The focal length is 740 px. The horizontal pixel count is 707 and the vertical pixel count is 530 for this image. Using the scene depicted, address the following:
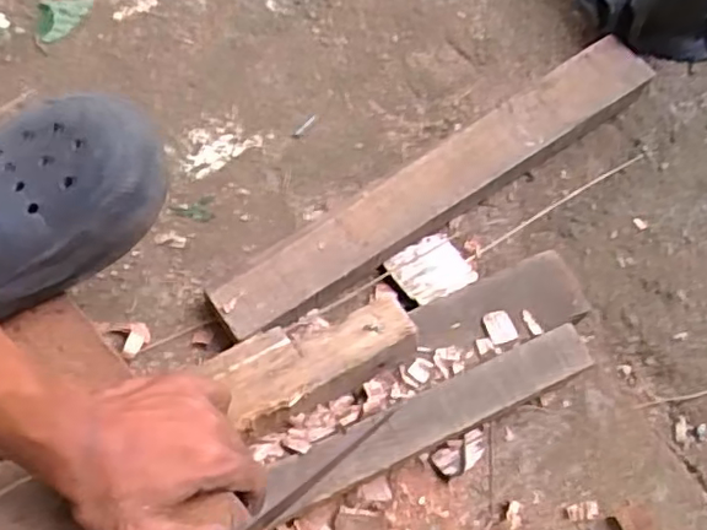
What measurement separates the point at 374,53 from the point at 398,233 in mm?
220

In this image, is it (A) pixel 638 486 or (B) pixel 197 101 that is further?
(B) pixel 197 101

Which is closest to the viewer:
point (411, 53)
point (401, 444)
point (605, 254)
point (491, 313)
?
point (401, 444)

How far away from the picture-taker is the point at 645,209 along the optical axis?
670mm

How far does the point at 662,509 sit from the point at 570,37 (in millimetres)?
457

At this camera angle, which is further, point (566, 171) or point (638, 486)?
point (566, 171)

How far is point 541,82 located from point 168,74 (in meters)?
0.35

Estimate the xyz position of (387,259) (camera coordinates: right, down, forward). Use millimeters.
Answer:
(28, -5, 622)

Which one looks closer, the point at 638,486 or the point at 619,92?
the point at 638,486

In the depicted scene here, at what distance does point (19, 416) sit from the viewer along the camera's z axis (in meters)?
0.35

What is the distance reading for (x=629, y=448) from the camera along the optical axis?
594mm

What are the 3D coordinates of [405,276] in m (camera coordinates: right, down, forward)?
(0.044, 0.010, 0.623)

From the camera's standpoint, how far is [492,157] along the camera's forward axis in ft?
2.11

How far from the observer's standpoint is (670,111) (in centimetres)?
71.6

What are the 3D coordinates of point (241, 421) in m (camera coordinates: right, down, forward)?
(-0.076, 0.106, 0.503)

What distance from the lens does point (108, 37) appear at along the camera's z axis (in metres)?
0.71

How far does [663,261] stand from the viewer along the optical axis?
65.4cm

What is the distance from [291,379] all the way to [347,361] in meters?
0.04

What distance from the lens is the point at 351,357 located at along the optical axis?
0.52m

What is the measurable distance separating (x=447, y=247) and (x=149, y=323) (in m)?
0.26

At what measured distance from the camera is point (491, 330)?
58.1 cm

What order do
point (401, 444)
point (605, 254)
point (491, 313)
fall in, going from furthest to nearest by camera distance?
point (605, 254), point (491, 313), point (401, 444)

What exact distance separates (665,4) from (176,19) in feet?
1.51
